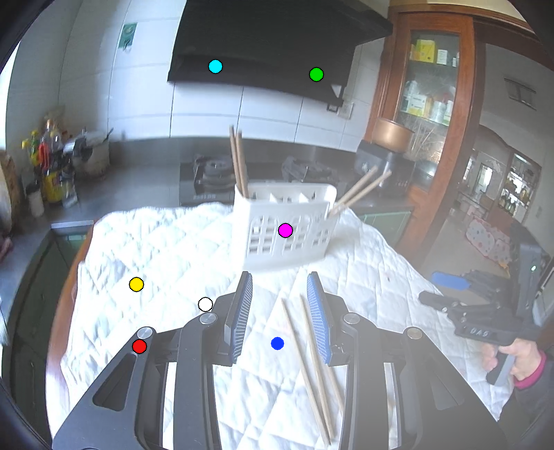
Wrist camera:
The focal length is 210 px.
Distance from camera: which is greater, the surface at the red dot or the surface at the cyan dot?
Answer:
the surface at the cyan dot
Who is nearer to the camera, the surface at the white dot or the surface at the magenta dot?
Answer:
the surface at the white dot
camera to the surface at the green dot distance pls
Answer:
86.7 cm
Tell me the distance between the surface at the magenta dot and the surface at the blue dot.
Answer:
17.6 cm
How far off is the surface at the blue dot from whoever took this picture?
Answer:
26.0 cm
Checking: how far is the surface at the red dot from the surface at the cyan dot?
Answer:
99.8 cm
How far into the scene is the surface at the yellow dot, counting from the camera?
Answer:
28.7 cm
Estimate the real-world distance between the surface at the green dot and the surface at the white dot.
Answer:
108.5 cm
